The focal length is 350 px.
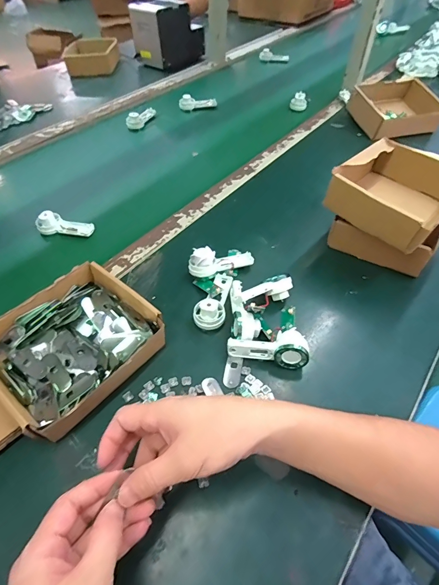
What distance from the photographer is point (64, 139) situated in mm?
751

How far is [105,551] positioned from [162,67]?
1.140 m

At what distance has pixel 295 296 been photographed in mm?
472

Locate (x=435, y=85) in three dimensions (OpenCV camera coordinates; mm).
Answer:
(601, -577, 965)

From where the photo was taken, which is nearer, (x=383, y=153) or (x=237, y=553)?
(x=237, y=553)

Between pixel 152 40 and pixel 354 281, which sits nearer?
pixel 354 281

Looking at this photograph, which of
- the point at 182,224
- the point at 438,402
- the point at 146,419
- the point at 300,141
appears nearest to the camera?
the point at 146,419

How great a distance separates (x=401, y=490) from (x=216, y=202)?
485 millimetres

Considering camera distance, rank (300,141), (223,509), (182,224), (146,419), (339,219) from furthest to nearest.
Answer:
1. (300,141)
2. (182,224)
3. (339,219)
4. (223,509)
5. (146,419)

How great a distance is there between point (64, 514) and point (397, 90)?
973 mm

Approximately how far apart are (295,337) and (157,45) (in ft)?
3.183

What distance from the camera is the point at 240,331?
0.413m

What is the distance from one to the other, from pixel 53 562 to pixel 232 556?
151 mm

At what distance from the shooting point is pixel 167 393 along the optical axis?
15.28 inches

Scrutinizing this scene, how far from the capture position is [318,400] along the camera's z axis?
39.6 cm

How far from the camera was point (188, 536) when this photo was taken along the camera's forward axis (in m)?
0.307

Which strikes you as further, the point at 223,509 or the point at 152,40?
the point at 152,40

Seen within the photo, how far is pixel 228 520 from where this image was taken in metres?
0.315

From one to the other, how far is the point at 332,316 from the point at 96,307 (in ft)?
1.002

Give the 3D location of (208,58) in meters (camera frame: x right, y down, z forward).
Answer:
(-0.033, -0.713, 1.057)

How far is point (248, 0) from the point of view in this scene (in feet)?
4.218

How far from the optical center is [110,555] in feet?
0.771

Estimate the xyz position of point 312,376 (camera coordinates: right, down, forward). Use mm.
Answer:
(110, 100, 411)
